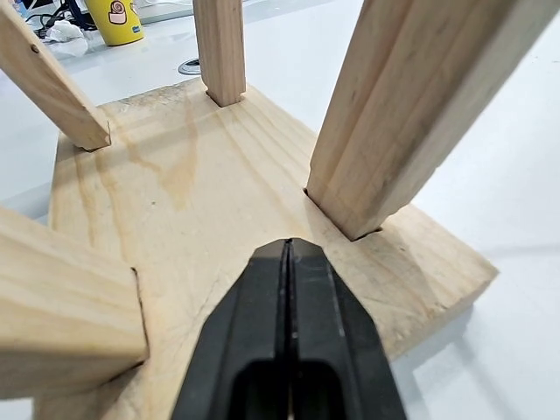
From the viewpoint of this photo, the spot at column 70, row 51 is 43.3 cm away.
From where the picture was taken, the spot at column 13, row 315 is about 6.0 cm away.
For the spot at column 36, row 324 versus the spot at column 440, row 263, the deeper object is the spot at column 440, row 263.
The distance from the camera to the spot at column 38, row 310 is 6.7 cm.
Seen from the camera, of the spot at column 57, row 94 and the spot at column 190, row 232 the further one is the spot at column 57, row 94.
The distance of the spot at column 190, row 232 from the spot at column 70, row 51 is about 53.1 cm.
